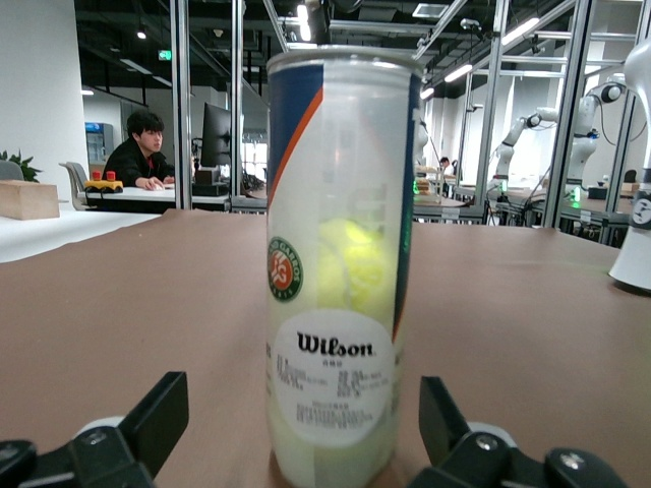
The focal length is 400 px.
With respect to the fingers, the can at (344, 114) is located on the right.
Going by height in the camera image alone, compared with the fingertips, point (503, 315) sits higher.
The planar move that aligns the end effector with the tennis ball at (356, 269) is 2.2 cm to the right and 5.2 cm up.
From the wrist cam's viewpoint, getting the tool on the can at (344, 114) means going up.
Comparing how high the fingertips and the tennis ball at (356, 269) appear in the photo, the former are lower.
